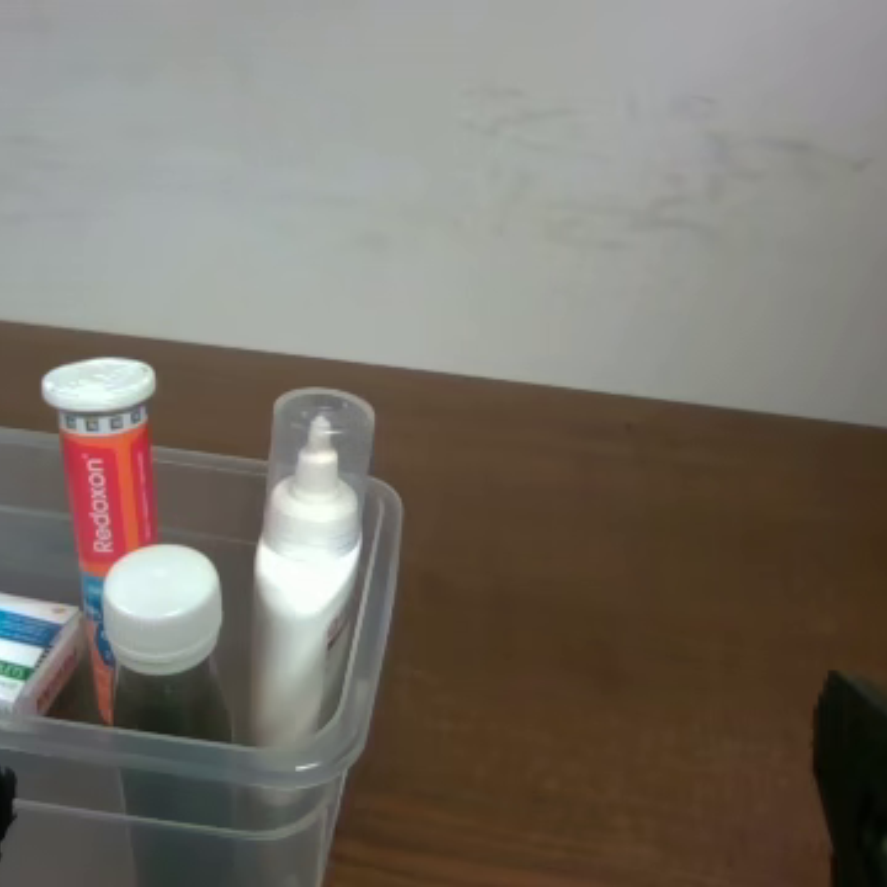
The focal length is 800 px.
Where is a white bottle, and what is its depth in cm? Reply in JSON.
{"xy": [311, 540], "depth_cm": 23.9}
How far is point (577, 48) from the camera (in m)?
0.51
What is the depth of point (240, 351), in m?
0.65
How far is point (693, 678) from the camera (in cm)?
35.3
